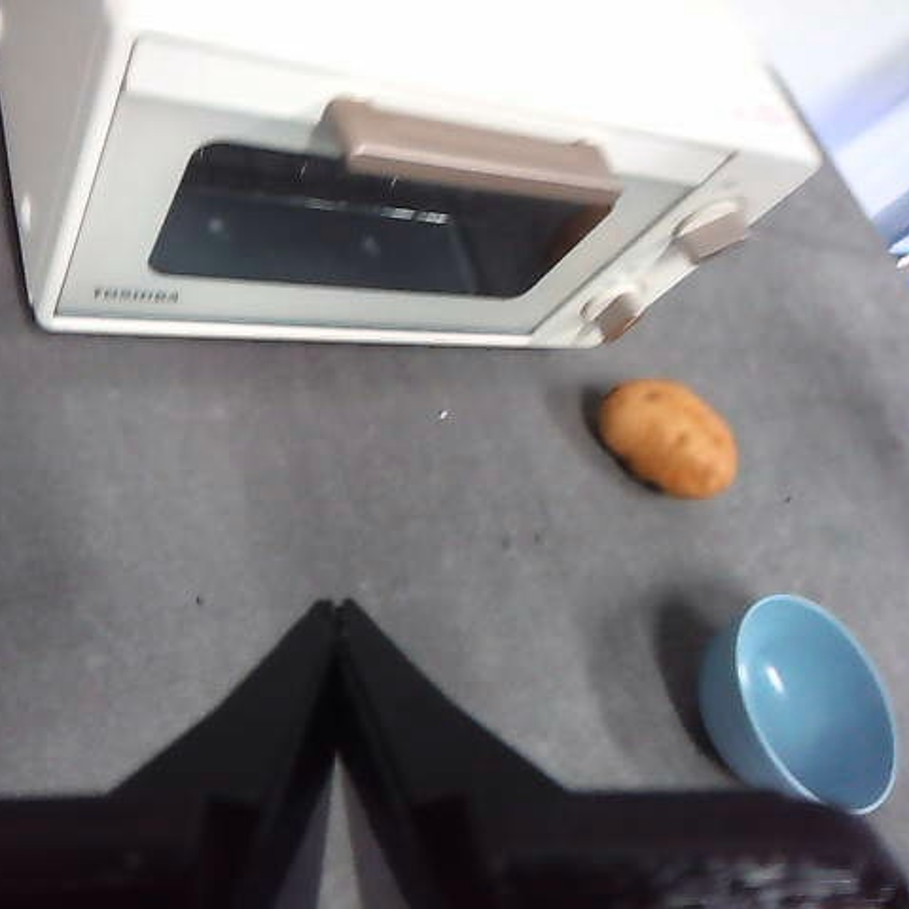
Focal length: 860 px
Based on the hand-eye camera, up or down to aim at the handle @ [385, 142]? up
quick check: the handle left or right of the tool tip right
10 cm forward along the gripper axis — would that still leave it short of the handle? True or false? true
